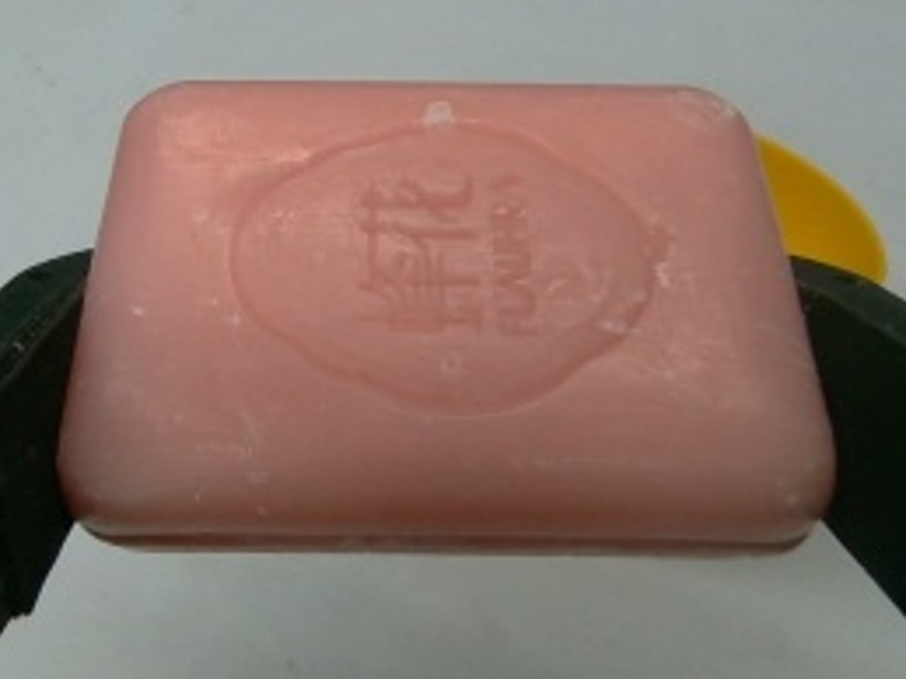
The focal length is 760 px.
### Check whether the width of the pink soap bar is under 96 mm. (yes/no)
Yes.

